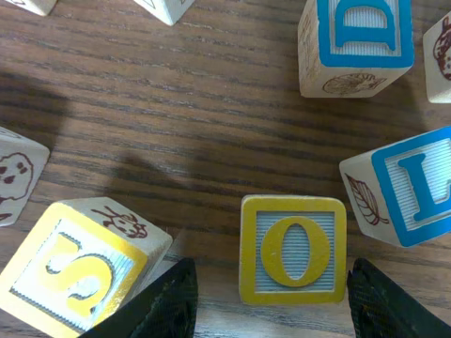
Which should a helper touch first if told to work through the objects from left to right in this photo, the airplane-sided cube at column 292, row 238 or the blue-faced cube at column 410, row 179?
A) the blue-faced cube
B) the airplane-sided cube
B)
If the image were mirrored left to right before planning, on which side, left or right, would the blue-faced cube at column 410, row 179 appear?
A) left
B) right
A)
